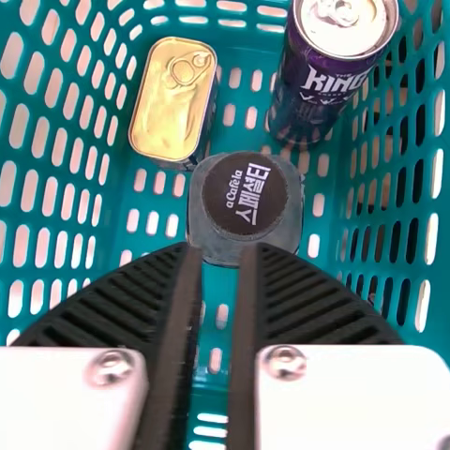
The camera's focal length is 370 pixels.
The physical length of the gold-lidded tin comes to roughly 10.2 cm.
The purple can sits 20.2 cm from the camera.
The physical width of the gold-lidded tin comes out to 5.5 cm.
